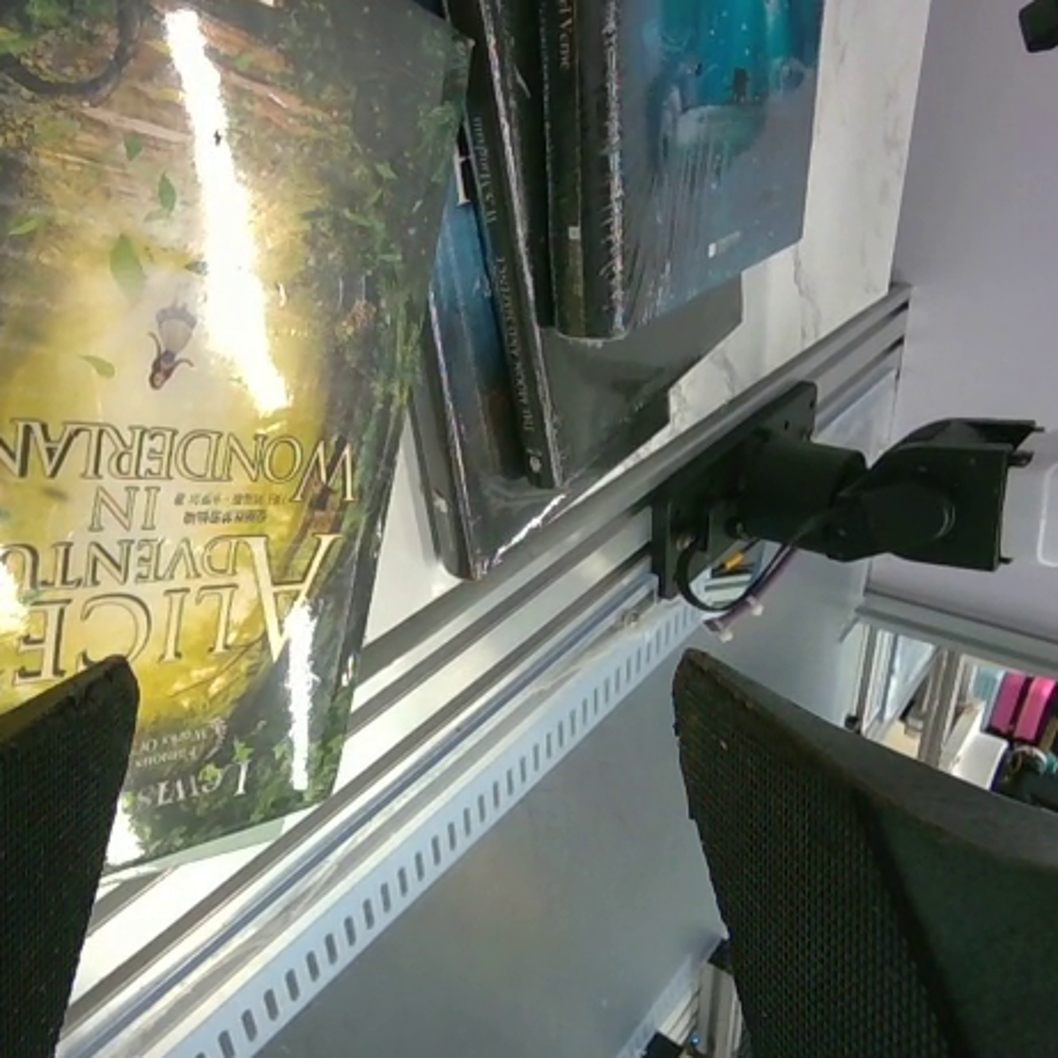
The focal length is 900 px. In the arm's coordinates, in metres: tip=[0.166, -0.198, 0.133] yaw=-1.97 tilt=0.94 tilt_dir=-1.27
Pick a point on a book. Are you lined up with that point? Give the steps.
Book: pixel (102, 251)
Going straight down, the gripper lands at: (146, 561)
Error right in the image ≈ -0.005 m
Error up in the image ≈ 0.066 m
Image right, in the arm's axes = (cos(yaw), sin(yaw)) = (cos(-1.97), sin(-1.97)) = (-0.389, -0.921)
Image up, in the arm's axes = (-sin(yaw), cos(yaw)) = (0.921, -0.389)
Move = error right * image right + error up * image up = -0.005 * (-0.389, -0.921) + 0.066 * (0.921, -0.389) = (0.063, -0.021) m
New position = tip + move = (0.166, -0.198) + (0.063, -0.021) = (0.229, -0.219) m
Distance to move = sqrt(0.063^2 + (-0.021)^2) = 0.066 m
Lined up (within 0.02 m)? 0.066 >= 0.02, so no
